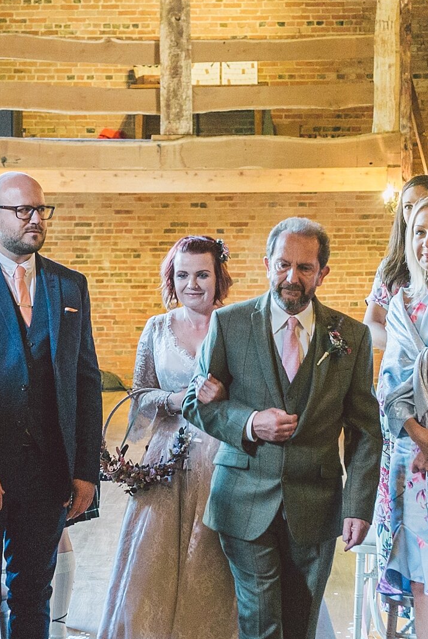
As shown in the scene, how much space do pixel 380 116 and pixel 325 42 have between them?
3.17ft

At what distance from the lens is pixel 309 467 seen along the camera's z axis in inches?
121

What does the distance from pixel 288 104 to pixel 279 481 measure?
25.1 feet

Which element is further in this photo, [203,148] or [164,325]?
[203,148]

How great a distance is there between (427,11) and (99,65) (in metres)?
4.03

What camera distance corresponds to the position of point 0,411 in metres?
3.07

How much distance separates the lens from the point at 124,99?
32.6ft

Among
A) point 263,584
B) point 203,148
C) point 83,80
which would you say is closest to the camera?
point 263,584

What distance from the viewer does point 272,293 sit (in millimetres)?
3107

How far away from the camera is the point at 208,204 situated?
12.1 m

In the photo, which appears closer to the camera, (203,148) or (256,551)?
(256,551)

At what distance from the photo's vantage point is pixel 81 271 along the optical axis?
496 inches

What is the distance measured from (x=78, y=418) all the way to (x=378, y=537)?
109 centimetres

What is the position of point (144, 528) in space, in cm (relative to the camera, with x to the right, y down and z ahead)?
(-22, 66, 339)

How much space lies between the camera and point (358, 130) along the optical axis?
39.5ft

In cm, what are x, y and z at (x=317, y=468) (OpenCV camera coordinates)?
(29, 42, 308)

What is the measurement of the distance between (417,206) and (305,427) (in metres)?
0.83

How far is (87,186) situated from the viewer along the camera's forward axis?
9786mm

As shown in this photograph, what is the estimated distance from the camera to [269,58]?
9.98 metres

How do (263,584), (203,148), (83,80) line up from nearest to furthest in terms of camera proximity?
(263,584), (203,148), (83,80)

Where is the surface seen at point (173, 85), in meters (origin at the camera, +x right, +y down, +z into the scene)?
(-0.38, -2.19, 9.79)

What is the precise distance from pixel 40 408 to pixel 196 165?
683cm

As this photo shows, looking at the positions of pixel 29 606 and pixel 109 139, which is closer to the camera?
pixel 29 606
